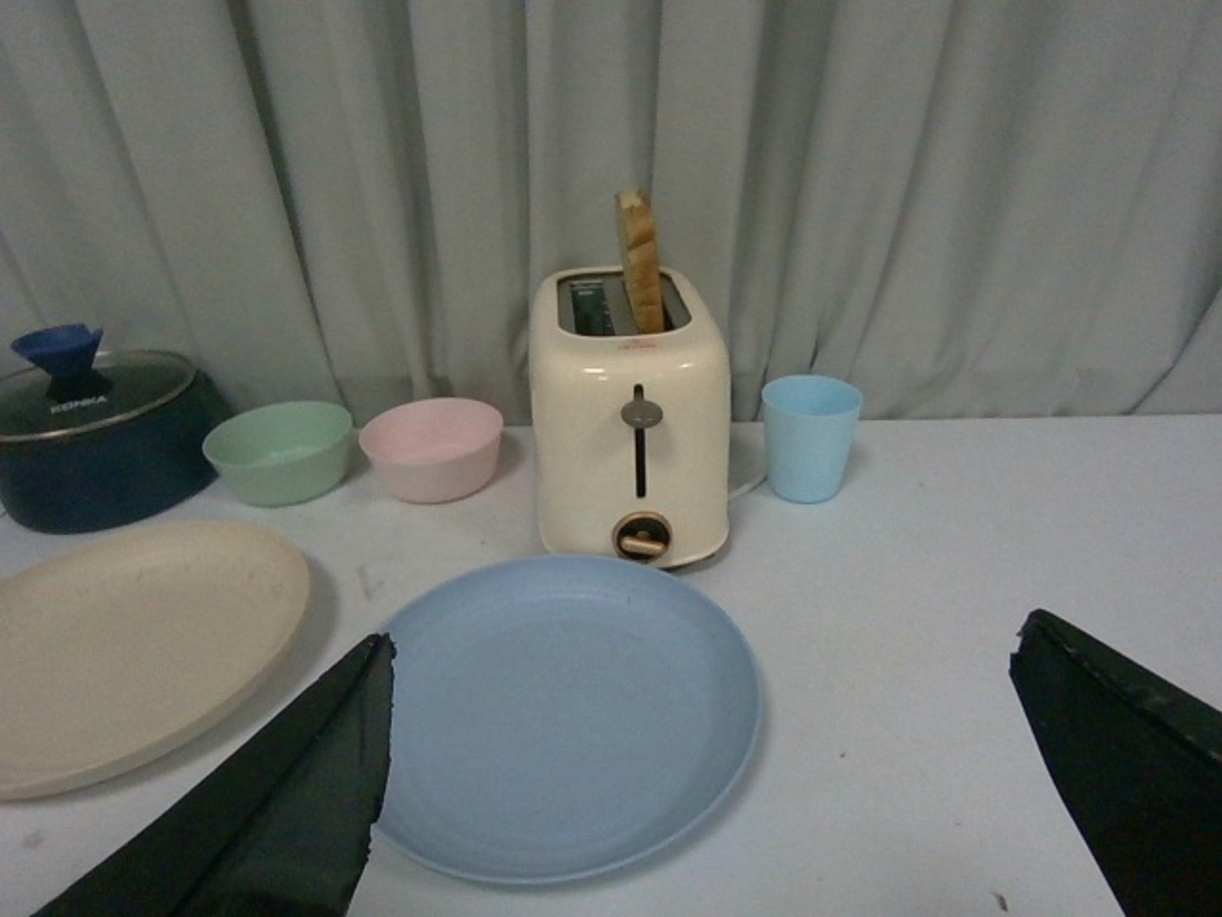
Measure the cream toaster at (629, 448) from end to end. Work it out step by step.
Actual span ≈ 18.2 cm
Edge pixels: (629, 304), (629, 558)
Span in pixels = 558 − 304 = 254 px
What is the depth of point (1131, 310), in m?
0.656
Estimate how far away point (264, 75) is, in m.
0.562
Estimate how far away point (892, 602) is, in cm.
50.1
